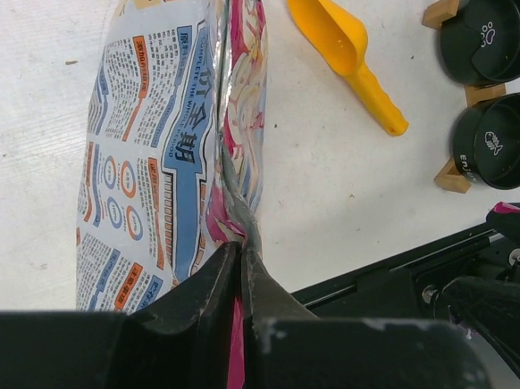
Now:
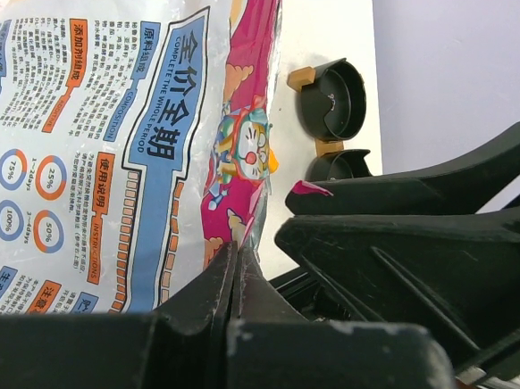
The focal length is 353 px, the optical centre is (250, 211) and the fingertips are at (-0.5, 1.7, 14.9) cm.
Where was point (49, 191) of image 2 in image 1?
[128, 190]
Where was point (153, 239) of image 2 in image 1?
[188, 236]
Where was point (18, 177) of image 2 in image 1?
[112, 178]
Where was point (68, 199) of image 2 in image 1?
[139, 197]
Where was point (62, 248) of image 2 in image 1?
[143, 237]
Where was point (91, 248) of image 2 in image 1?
[157, 239]
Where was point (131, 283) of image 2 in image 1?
[176, 276]
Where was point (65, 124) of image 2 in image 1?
[133, 133]
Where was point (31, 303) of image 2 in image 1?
[125, 280]
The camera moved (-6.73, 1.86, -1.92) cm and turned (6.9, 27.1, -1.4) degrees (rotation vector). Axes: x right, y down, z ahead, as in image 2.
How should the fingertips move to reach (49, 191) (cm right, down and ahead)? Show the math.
Same point in image 1: (128, 190)
Lens distortion: small
Corrected for the turn = (128, 190) rotated by (-6.9, -27.1, 1.4) degrees = (-117, 227)
Parallax in x = -117 - 49 = -166 px
Pixels from centre = -117 - 250 = -367 px
Depth = (focal length * move right - pixels from centre * move ahead) / parallax = (353 * (-6.73) - (-367) * (-1.92)) / (-166) = (-2375.69 - 704.64) / (-166) = -3080.33 / (-166) = 18.6 cm
Right of the camera = (x - centre x) * depth / focal length = (49 - 250) * 18.6 / 353 = -10.6 cm
Down from the camera = (y - centre y) * depth / focal length = (191 - 211) * 18.6 / 353 = -1.1 cm
From the fingertips = (right, down, depth) - fingertips = (-10.6, -1.1, 18.6) - (-0.5, 1.7, 14.9) = (-10.1, -2.8, 3.7) cm
Between the fingers? no
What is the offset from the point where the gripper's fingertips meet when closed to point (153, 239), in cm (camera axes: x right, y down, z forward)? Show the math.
Same point in image 1: (188, 236)
Lens distortion: small
Corrected for the turn = (188, 236) rotated by (-6.9, -27.1, 1.4) degrees = (-22, 287)
Parallax in x = -22 - 153 = -175 px
Pixels from centre = -22 - 250 = -272 px
Depth = (focal length * move right - pixels from centre * move ahead) / parallax = (353 * (-6.73) - (-272) * (-1.92)) / (-175) = (-2375.69 - 522.24) / (-175) = -2897.93 / (-175) = 16.6 cm
Right of the camera = (x - centre x) * depth / focal length = (153 - 250) * 16.6 / 353 = -4.6 cm
Down from the camera = (y - centre y) * depth / focal length = (239 - 211) * 16.6 / 353 = 1.3 cm
From the fingertips = (right, down, depth) - fingertips = (-4.6, 1.3, 16.6) - (-0.5, 1.7, 14.9) = (-4.1, -0.4, 1.7) cm
Between the fingers? maybe
